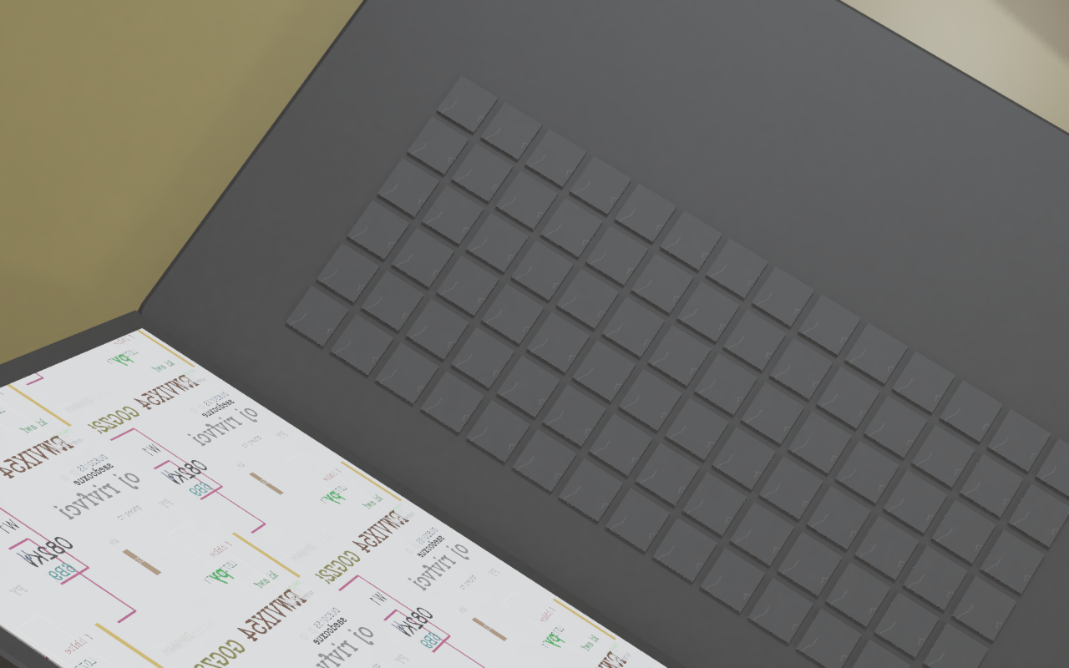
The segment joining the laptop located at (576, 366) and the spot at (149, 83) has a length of 19 centimeters.
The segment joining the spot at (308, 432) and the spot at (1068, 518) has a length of 26 centimeters.
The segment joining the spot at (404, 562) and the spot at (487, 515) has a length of 6 centimeters.
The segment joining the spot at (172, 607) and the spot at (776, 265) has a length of 27 centimeters.
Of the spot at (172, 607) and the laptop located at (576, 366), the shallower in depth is the spot at (172, 607).
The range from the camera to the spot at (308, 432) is 76 centimeters.
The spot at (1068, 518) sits 76 centimeters from the camera.
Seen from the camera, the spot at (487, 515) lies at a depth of 76 centimeters.
